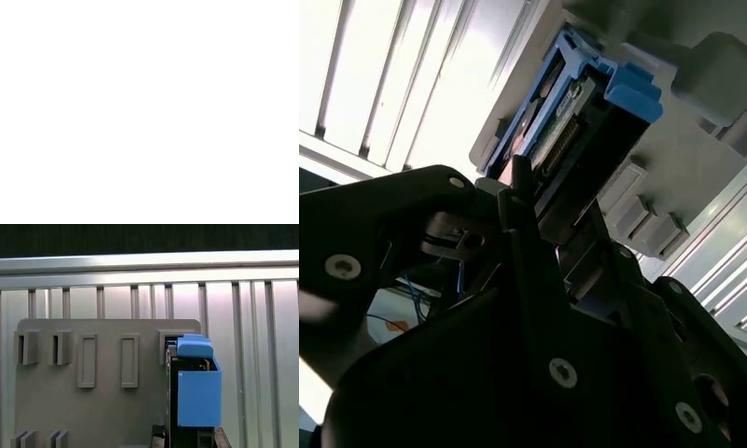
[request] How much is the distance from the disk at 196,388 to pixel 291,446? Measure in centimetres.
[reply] about 26.7 centimetres
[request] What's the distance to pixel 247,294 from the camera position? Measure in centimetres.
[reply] about 32.0 centimetres
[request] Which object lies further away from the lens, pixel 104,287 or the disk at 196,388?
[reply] pixel 104,287
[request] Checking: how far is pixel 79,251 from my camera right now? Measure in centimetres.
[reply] about 115.1 centimetres
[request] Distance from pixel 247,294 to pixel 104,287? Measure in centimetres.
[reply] about 16.8 centimetres
